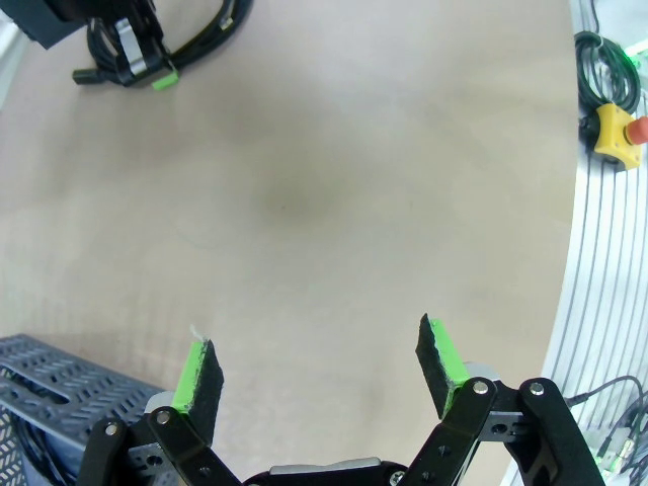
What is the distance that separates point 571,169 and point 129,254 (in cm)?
40.1

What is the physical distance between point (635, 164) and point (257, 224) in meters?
0.528

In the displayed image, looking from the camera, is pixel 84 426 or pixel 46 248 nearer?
pixel 84 426

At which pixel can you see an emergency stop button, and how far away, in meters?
[618,132], 0.382 meters

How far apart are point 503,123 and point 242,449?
1.183ft

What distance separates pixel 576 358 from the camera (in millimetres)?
436

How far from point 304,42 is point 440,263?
0.217 m

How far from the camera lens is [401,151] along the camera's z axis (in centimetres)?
28.0

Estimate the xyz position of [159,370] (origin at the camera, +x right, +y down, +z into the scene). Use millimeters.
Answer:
(-138, 101, 274)

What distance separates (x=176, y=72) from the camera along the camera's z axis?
266mm

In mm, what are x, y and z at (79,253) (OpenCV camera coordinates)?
(-215, 5, 272)

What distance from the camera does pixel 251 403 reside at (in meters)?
0.276

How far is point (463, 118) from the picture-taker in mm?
282

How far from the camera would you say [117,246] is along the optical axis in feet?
0.897

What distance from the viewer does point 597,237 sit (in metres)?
0.437

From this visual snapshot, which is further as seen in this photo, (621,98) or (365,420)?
(621,98)

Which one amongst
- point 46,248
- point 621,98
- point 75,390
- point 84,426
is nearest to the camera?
point 84,426

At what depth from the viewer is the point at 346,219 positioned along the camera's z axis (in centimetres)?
27.9
